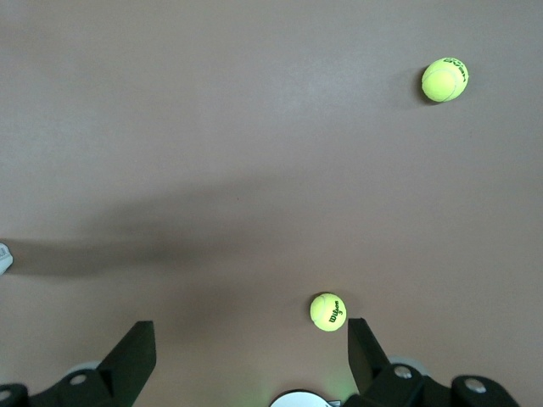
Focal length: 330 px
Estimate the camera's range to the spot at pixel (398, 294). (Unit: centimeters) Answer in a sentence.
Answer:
Along the camera's viewing axis, the spot at pixel (398, 294) is 65.7 cm out.
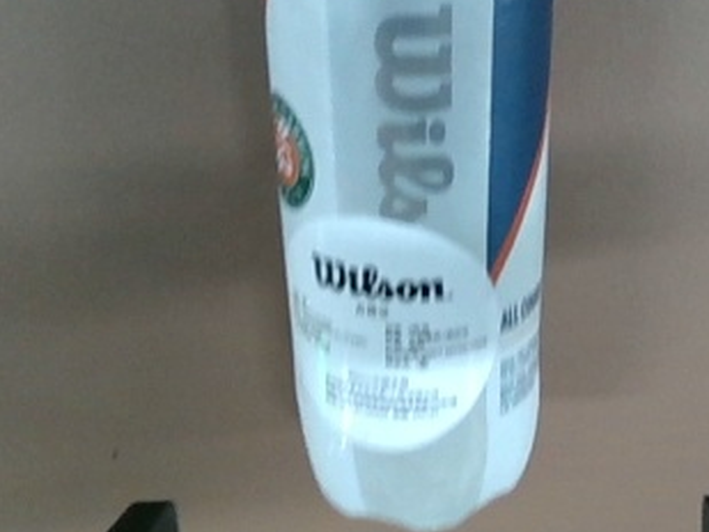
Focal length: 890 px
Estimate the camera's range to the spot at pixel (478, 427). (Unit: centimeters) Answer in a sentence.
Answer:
Along the camera's viewing axis, the spot at pixel (478, 427) is 25.1 cm out.
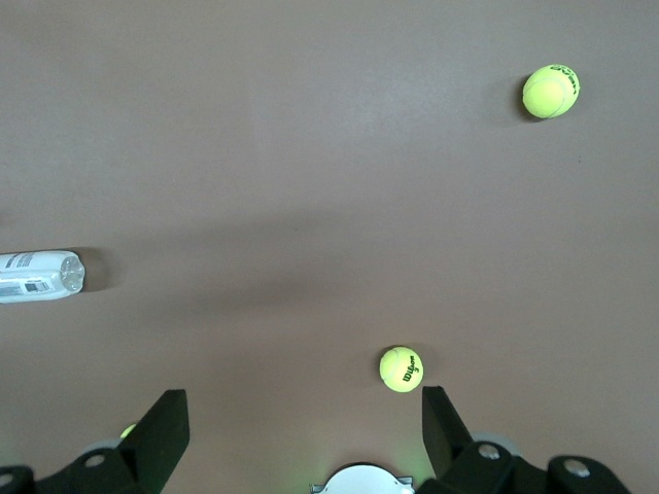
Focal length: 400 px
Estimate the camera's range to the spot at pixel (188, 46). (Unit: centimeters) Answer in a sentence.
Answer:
Along the camera's viewing axis, the spot at pixel (188, 46) is 55.7 cm out.
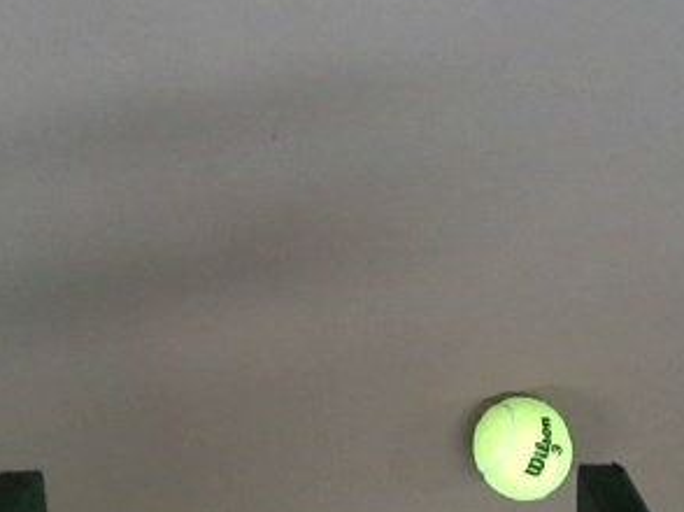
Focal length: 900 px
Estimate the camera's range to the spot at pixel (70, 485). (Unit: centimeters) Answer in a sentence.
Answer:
Along the camera's viewing axis, the spot at pixel (70, 485) is 71.4 cm out.
